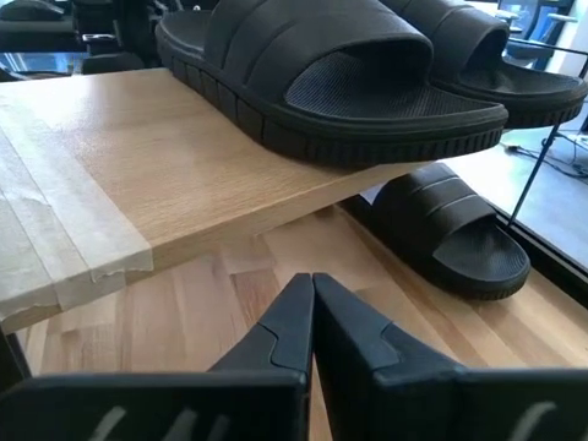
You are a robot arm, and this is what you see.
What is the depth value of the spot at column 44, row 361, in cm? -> Somewhere near 24.0 cm.
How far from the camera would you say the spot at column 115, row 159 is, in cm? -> Close to 16.4 cm.
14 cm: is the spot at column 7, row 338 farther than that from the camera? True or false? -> false
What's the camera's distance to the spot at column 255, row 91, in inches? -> 6.7 in.
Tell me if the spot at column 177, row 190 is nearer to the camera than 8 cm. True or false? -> false
